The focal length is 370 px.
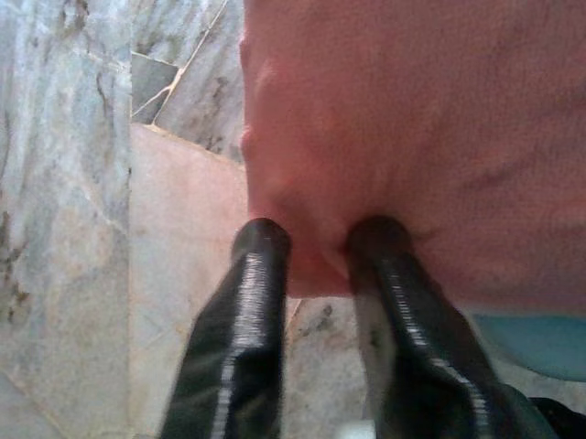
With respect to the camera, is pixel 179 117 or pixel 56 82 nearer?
pixel 179 117

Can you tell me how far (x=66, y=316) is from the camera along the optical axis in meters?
0.527

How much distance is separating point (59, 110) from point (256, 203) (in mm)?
688

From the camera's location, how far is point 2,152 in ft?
2.136

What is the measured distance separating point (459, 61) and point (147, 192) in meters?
0.524

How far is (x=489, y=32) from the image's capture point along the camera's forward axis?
0.068m

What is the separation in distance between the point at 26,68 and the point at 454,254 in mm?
857

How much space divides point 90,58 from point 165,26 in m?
0.152

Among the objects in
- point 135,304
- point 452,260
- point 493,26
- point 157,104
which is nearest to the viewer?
point 493,26

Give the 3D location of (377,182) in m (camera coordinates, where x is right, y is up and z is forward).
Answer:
(0.020, 0.009, 0.090)

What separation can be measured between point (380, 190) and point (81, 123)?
0.658 meters

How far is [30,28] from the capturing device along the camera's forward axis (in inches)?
28.04

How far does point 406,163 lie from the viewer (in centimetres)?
8.7

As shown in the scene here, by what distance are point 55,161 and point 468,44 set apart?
0.689 meters

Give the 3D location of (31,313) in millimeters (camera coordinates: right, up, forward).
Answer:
(-389, -135, 546)

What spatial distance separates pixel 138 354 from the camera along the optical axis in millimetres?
478

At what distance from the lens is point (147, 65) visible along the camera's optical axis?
0.598 m

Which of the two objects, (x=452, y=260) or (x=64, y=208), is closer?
(x=452, y=260)

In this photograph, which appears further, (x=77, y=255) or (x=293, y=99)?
(x=77, y=255)

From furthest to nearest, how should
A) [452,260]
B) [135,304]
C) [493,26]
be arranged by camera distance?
[135,304]
[452,260]
[493,26]

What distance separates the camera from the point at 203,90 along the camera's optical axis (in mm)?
552

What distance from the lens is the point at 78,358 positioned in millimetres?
506

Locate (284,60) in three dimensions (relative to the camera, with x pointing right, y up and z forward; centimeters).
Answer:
(-0.3, 3.7, 8.6)
